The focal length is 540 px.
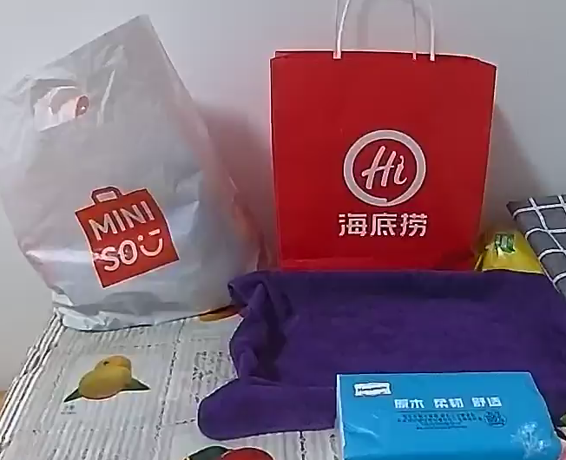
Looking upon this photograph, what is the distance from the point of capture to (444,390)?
35.8 cm

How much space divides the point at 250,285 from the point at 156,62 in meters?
0.252

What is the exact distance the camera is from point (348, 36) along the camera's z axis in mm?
612

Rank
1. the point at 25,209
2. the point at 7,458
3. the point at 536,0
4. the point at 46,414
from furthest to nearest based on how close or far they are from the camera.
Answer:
the point at 536,0
the point at 25,209
the point at 46,414
the point at 7,458

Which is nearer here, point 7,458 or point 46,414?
point 7,458

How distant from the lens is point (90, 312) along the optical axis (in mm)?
571

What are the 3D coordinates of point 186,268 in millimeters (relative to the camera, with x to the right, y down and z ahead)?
(-99, 37, 545)

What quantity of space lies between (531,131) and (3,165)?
2.043 feet

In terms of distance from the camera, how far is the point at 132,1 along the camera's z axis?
0.589 meters

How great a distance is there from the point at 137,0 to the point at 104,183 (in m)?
0.249

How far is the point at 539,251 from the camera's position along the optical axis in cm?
58.0

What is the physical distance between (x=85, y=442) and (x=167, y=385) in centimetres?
9.6

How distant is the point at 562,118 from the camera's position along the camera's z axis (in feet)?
2.098

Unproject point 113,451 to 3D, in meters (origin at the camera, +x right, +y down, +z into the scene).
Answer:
(-0.146, 0.172, 0.399)

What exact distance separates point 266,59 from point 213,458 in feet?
1.466

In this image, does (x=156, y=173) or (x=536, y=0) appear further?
(x=536, y=0)

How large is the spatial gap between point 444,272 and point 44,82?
0.458m

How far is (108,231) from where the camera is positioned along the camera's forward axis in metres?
0.536

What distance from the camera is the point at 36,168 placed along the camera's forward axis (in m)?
0.487

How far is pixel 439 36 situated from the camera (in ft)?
2.001

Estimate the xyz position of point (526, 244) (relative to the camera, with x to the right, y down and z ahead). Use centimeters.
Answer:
(29.5, 0.8, 60.9)

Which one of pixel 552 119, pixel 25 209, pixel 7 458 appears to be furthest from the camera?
pixel 552 119

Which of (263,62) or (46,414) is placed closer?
(46,414)
